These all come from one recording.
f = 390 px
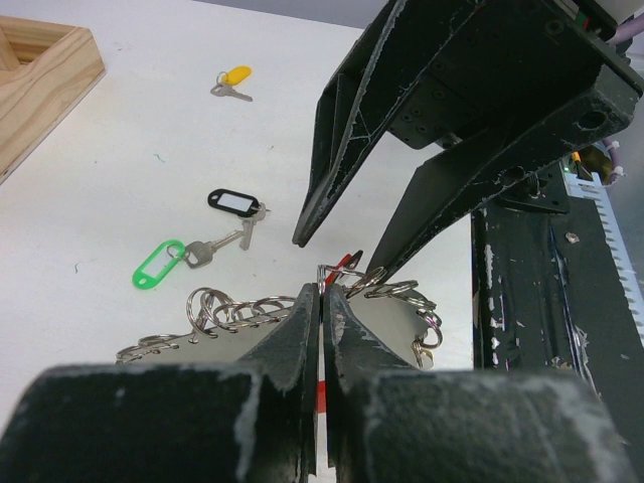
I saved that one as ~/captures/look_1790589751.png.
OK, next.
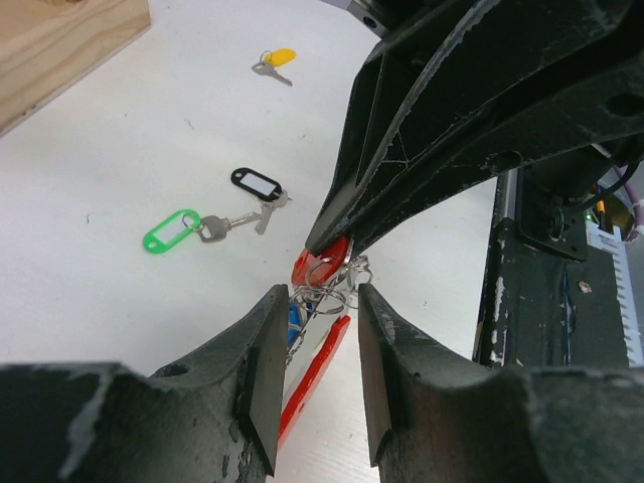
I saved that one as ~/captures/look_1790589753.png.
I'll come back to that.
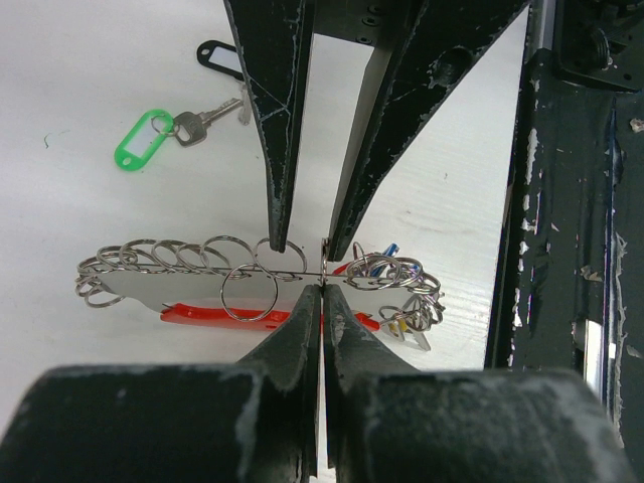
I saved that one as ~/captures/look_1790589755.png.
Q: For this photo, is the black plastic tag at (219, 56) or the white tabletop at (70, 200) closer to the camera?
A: the white tabletop
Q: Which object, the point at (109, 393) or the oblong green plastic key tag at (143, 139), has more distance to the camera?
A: the oblong green plastic key tag at (143, 139)
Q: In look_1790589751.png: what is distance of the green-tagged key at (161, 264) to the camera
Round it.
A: about 0.31 m
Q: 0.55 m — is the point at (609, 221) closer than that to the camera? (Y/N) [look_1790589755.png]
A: Y
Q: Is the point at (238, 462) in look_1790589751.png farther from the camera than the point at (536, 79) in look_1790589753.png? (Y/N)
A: N
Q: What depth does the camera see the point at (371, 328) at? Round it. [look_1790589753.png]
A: about 0.10 m
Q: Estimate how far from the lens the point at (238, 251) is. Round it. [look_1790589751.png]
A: about 0.32 m
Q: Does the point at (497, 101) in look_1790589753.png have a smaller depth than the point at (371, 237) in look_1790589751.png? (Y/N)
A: Y
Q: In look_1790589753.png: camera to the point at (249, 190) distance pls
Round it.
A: about 0.34 m
